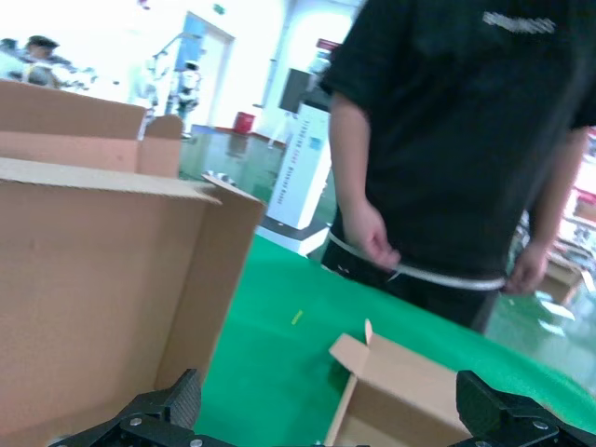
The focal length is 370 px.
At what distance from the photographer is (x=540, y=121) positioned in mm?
651

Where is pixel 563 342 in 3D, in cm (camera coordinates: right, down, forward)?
(204.6, 90.4, 279.6)

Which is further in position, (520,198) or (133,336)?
(520,198)

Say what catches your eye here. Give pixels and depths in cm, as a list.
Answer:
- paper box [410,399]: 40.8 cm

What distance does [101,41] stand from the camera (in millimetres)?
4532

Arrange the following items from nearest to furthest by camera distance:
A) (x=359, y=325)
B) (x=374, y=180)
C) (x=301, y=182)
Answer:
(x=359, y=325), (x=374, y=180), (x=301, y=182)

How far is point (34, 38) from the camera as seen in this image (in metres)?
3.806

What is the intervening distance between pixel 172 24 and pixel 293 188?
4461mm

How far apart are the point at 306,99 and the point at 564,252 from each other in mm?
4901

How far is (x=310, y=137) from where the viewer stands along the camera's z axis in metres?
2.435

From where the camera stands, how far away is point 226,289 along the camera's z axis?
0.307m

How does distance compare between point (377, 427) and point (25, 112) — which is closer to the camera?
point (25, 112)

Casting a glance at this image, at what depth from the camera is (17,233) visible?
0.203 m

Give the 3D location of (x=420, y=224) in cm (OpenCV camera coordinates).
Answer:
(24.9, -0.2, 75.3)

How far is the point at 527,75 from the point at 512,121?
79mm

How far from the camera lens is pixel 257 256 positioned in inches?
30.55

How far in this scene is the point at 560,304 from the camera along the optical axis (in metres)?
3.515

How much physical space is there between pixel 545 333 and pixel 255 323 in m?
3.098
